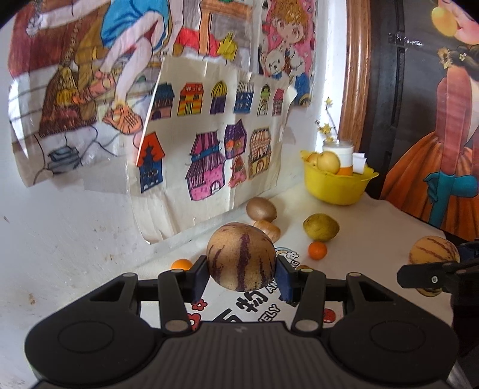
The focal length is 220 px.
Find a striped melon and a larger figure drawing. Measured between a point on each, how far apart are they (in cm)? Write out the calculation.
Striped melon: pixel (241, 257), depth ≈ 13.0 cm
Larger figure drawing: pixel (75, 75), depth ≈ 15.5 cm
Difference in the image plane ≈ 24.8 cm
Depth difference = 15.5 - 13.0 = 2.5 cm
Distance = √(difference in the image plane² + depth difference²) = √(24.8² + 2.5²) = 24.9 cm
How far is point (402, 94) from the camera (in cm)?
57.9
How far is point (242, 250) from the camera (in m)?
0.131
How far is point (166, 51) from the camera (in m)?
0.225
